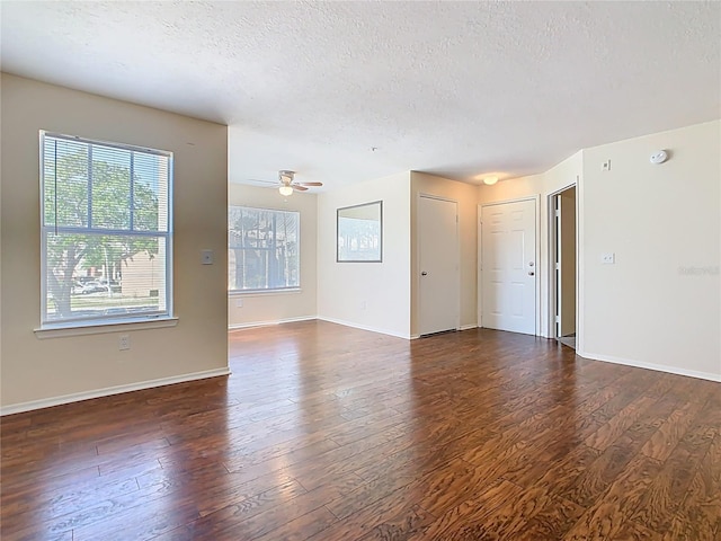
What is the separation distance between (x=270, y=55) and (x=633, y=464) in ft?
10.6

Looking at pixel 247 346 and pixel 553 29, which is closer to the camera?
pixel 553 29

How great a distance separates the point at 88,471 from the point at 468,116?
373cm

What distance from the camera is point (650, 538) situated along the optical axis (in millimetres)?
1522

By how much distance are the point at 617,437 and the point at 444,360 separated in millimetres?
2061

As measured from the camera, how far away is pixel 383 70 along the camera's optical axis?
2629 mm

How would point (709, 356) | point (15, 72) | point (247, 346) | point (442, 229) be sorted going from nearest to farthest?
1. point (15, 72)
2. point (709, 356)
3. point (247, 346)
4. point (442, 229)

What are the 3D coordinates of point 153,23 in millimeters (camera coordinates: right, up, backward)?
(-1144, 1369, -2100)

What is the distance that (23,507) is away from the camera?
1.70 m

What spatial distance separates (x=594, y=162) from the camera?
4.30 metres

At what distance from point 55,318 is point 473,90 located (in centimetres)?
369

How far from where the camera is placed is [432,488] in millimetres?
1864

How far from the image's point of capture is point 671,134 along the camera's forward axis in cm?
374

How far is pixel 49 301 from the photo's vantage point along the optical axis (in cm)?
293

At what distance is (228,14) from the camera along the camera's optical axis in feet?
6.64

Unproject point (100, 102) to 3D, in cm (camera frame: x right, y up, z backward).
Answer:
(-211, 137, -308)

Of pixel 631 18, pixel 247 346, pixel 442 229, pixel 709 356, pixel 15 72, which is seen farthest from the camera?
pixel 442 229

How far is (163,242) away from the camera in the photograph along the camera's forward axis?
136 inches

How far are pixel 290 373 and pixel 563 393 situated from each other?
250cm

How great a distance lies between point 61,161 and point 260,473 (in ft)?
9.25

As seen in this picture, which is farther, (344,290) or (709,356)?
(344,290)

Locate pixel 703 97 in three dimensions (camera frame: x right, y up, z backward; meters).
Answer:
(2.71, 1.37, -3.00)
